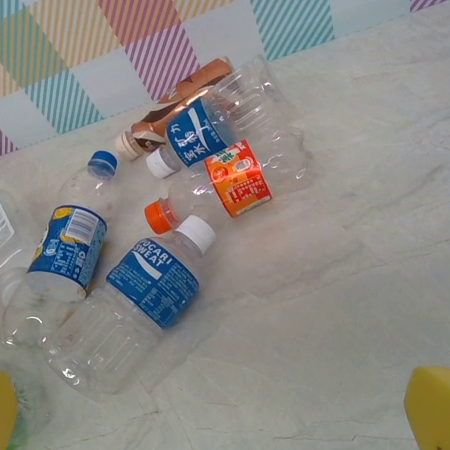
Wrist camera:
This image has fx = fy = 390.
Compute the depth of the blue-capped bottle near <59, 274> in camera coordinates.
~34.5 cm
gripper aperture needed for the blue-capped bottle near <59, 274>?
~5.4 cm
